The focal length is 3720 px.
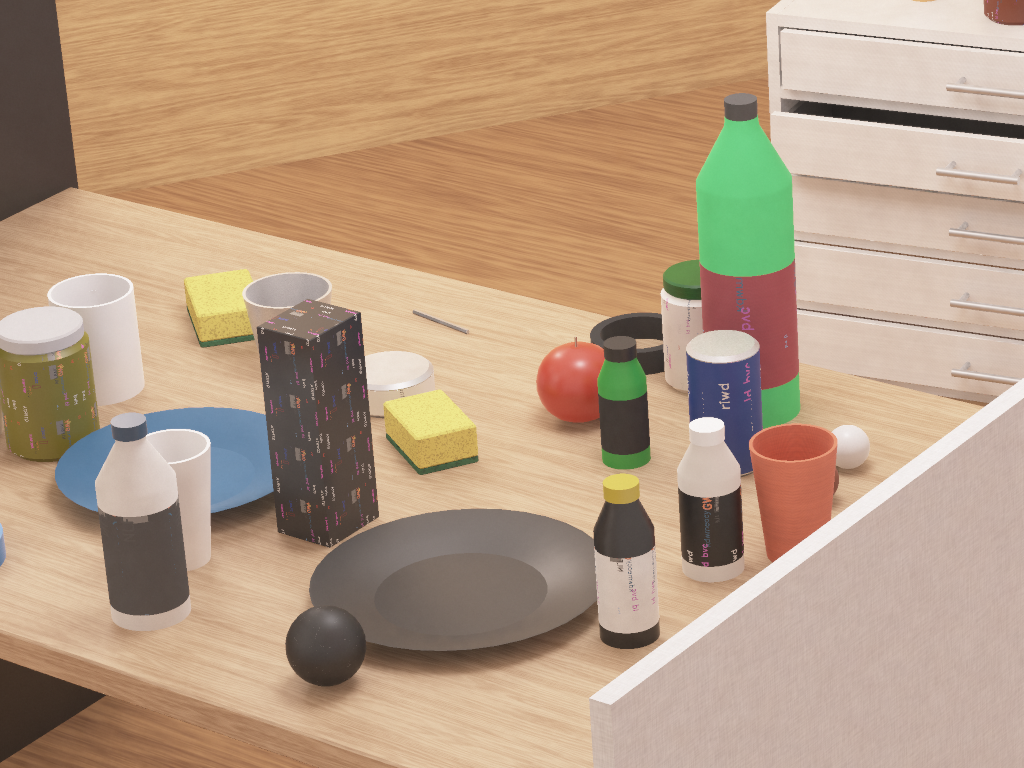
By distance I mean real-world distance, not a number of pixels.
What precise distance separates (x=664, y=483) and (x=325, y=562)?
13.26 inches

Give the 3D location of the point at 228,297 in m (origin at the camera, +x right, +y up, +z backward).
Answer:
(-0.284, 0.087, -3.724)

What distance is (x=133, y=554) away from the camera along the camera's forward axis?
3.140 m

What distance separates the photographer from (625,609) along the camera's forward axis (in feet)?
10.076

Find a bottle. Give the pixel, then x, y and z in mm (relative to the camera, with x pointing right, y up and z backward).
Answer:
(141, 531), at (-312, -124, -3131)

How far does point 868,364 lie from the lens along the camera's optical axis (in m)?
4.966

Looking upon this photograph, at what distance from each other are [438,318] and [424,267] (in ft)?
5.727

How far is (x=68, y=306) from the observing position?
355.6 cm

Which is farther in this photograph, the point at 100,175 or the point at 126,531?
the point at 100,175

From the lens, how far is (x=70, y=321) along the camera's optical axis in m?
3.469

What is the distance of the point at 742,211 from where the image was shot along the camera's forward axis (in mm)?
3360

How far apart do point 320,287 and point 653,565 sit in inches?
26.99

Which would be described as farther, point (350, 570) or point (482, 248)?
point (482, 248)

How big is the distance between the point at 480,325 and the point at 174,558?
2.105 ft

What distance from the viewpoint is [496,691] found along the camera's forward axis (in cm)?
303.7

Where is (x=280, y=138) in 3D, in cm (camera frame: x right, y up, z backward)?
(-36.5, 38.7, -586.4)

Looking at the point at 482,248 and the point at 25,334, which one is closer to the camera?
the point at 25,334

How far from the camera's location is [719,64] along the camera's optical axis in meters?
6.057
